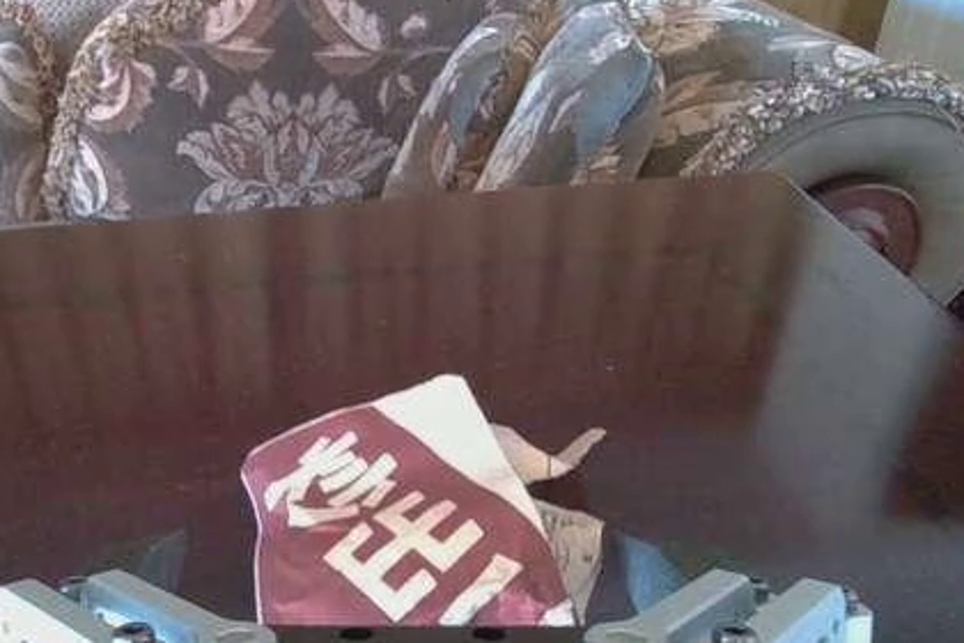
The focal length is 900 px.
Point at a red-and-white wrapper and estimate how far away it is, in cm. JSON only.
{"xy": [395, 513], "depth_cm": 26.6}
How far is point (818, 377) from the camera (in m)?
0.320
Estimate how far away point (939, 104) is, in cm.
79.5
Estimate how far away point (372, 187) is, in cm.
131.7
